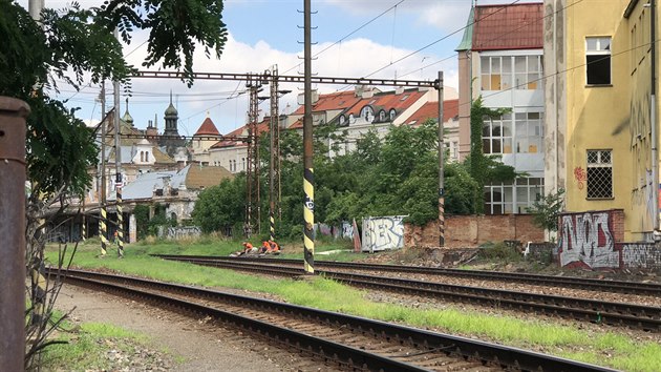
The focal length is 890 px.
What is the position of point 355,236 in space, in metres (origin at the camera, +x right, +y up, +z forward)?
(1.37, -2.82, 49.12)

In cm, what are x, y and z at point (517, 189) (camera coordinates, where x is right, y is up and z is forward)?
(1168, -23, 5528)

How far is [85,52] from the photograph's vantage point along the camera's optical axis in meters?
7.78

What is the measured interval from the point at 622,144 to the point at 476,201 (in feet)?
44.8

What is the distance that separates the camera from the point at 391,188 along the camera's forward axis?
57219 mm

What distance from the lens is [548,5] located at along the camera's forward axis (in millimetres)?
43844

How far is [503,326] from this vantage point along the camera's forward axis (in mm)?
13188

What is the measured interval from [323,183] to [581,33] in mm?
30969

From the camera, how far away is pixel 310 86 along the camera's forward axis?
24.4 meters

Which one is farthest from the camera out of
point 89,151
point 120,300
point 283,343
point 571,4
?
point 571,4

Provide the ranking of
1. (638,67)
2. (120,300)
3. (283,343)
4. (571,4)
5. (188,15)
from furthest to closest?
(571,4) → (638,67) → (120,300) → (283,343) → (188,15)

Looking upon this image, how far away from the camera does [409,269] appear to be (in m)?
30.0

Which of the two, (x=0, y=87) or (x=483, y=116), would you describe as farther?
(x=483, y=116)

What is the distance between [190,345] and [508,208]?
4455cm

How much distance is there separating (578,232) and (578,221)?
1.63 feet

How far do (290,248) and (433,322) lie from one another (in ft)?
132

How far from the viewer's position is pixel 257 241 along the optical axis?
58000 mm

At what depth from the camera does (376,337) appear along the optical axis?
12430 millimetres

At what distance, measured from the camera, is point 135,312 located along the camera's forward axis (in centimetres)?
1812

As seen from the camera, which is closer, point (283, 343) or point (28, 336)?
point (28, 336)

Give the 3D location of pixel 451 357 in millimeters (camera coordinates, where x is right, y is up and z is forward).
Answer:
(1434, -2030, 10492)

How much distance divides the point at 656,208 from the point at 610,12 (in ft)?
44.8
